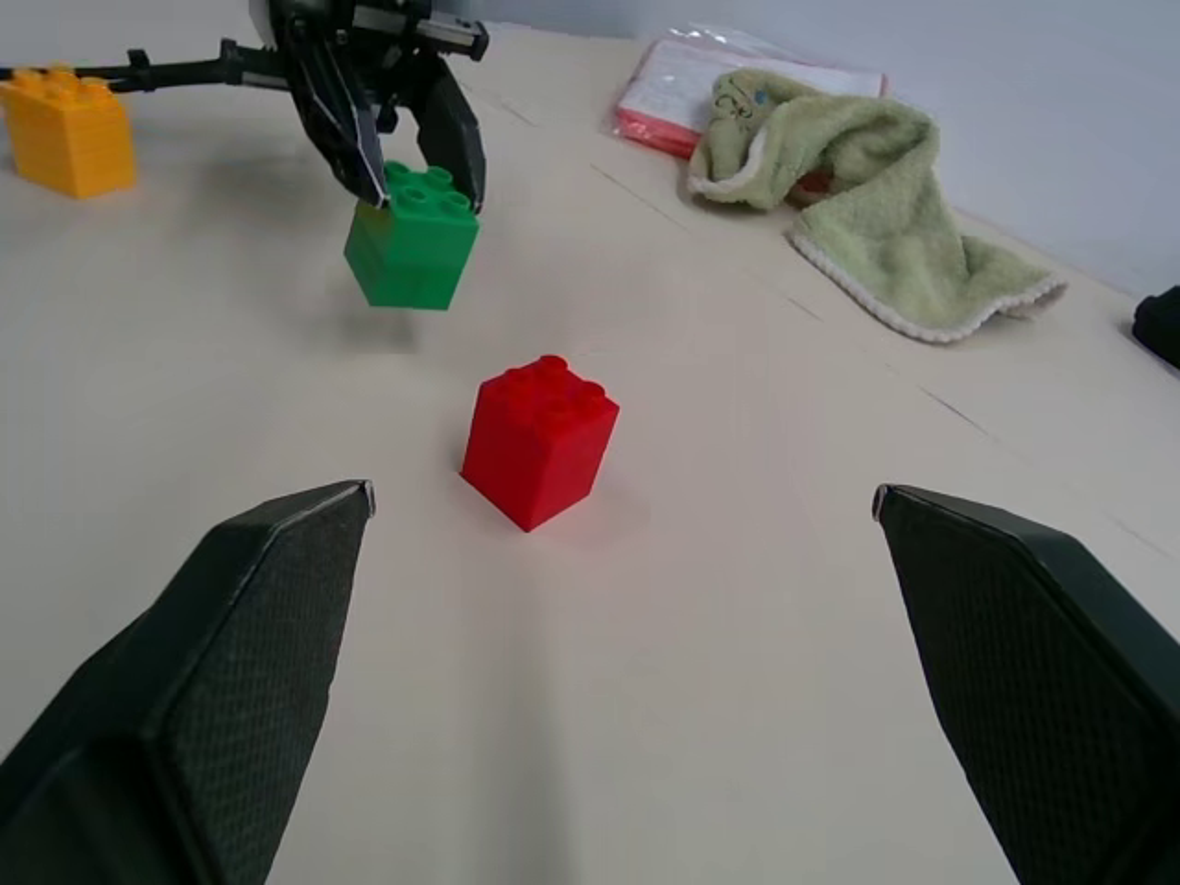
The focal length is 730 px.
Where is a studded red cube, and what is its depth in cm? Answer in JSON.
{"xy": [542, 423], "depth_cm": 20.7}
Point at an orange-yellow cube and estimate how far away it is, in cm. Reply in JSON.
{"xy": [67, 120], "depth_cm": 27.9}
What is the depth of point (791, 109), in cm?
53.8
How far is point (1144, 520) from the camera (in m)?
0.330
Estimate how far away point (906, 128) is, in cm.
53.0
